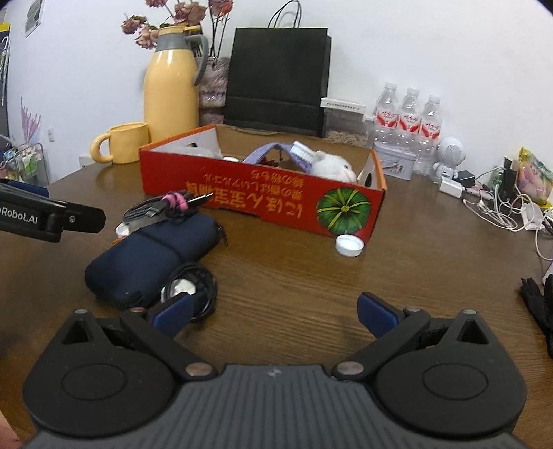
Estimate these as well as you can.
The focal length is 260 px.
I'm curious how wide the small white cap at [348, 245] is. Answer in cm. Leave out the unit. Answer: 3.1
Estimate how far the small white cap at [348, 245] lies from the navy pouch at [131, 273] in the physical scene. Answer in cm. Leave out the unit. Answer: 21.2
